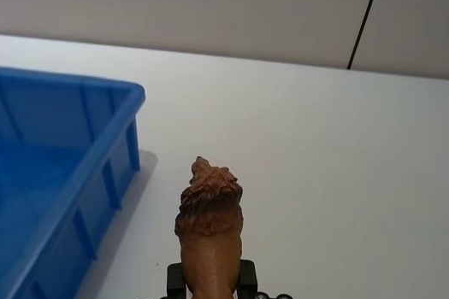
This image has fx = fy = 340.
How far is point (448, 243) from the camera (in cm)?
26.2
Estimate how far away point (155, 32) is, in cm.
48.9
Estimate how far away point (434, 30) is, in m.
0.43
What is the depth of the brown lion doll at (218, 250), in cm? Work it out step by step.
Physical size ~ 2.9 cm
Opposite edges: (180, 249), (241, 252)
Apparent size = sqrt((241 - 180)**2 + (252 - 249)**2) = 61 px
Distance from the camera = focal length * physical size / apparent size = 340 * 2.9 / 61 = 16.2 cm
